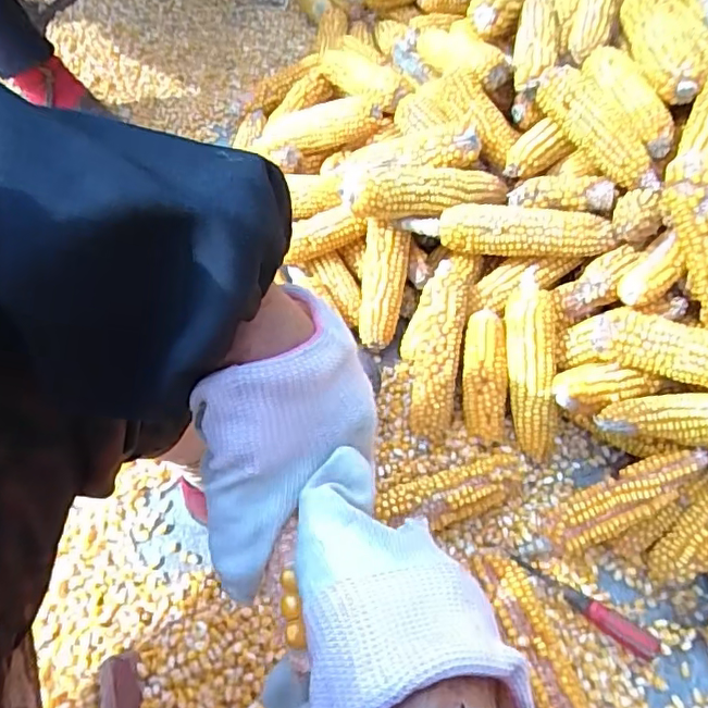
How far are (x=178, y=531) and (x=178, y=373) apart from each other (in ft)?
1.434

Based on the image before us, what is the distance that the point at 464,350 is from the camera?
641 mm

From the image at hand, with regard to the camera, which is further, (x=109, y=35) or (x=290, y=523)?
(x=109, y=35)

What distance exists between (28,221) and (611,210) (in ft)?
1.853

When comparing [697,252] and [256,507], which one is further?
[697,252]

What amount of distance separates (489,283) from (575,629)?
34.5 cm

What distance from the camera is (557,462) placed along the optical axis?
64.3 centimetres

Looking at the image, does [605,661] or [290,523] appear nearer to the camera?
[290,523]

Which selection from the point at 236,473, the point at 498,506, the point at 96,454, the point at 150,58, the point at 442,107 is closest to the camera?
the point at 236,473

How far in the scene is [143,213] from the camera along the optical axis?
193 millimetres

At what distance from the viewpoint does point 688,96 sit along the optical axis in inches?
23.54

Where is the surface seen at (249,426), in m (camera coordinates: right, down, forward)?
(-0.040, 0.028, 0.232)

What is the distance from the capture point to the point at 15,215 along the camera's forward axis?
0.192 meters

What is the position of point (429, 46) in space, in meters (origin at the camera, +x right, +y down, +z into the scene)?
(0.097, -0.398, 0.790)

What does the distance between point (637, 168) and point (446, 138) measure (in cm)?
19.5

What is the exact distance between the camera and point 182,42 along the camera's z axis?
107.3 cm

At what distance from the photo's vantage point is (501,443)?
640 mm

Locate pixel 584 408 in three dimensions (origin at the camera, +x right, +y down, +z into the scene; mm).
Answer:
(217, 51, 578)

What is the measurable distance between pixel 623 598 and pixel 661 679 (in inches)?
2.68

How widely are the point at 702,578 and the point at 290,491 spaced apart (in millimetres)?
500

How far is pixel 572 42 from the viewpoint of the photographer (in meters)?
0.705

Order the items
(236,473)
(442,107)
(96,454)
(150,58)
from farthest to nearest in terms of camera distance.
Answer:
(150,58) > (442,107) > (96,454) > (236,473)

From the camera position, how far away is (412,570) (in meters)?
0.216
